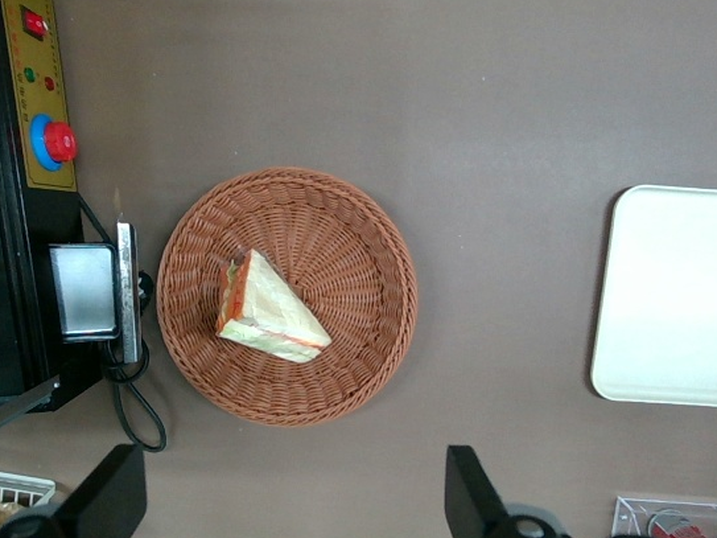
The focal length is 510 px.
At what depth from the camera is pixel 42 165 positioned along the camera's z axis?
20.22 inches

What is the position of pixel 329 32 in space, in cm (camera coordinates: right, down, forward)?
(-3.4, -27.1, 59.6)

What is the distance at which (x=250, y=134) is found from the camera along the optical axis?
60.3cm

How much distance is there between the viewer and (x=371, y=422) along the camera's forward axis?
64.5 cm

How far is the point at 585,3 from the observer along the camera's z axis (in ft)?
1.980

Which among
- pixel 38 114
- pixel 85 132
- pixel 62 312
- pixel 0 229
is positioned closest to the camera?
pixel 0 229

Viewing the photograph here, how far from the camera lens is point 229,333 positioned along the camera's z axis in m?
0.499

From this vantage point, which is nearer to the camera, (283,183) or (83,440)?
(283,183)

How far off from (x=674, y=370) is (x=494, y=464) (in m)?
0.252

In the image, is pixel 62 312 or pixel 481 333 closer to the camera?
pixel 62 312

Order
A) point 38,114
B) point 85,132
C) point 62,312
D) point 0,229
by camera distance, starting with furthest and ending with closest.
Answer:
point 85,132 → point 62,312 → point 38,114 → point 0,229

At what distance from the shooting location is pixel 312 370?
62.0 cm

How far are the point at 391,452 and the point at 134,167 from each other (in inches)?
18.69

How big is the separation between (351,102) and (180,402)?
0.424 meters

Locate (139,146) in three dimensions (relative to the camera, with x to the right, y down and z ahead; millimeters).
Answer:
(-260, -145, 600)

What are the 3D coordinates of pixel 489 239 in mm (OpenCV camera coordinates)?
(157, -35, 626)

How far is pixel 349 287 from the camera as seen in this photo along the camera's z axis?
60.9 cm

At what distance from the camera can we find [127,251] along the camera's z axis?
0.532m

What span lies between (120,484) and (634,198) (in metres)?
0.647

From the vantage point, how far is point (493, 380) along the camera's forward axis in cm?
64.5

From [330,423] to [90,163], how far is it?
432 mm

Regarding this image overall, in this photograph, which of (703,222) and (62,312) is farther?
(703,222)

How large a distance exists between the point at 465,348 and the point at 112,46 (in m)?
0.550
